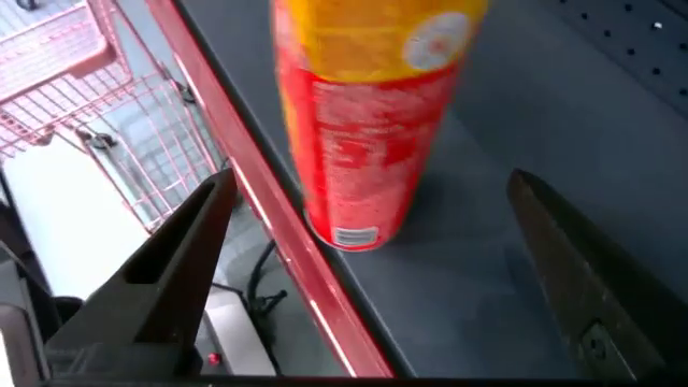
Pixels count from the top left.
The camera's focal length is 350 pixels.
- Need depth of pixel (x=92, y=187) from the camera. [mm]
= 1261
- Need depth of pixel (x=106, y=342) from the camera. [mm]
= 64
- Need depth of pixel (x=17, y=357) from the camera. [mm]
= 309
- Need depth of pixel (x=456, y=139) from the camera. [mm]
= 264
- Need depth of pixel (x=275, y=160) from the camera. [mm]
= 255
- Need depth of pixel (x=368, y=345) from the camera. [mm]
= 209
